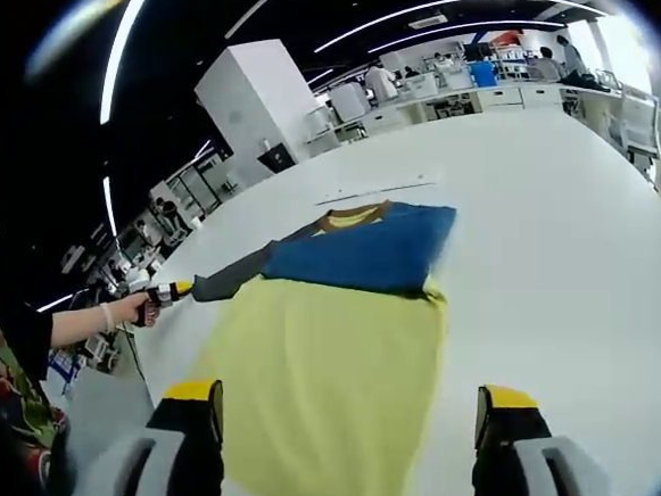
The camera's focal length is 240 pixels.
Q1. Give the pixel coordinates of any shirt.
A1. x=335, y=358

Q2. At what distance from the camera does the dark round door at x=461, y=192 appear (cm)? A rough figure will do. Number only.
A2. Dark round door not visible

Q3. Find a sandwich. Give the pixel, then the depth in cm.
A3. No sandwich in this image

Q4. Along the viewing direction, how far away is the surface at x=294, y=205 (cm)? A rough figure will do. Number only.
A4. 66

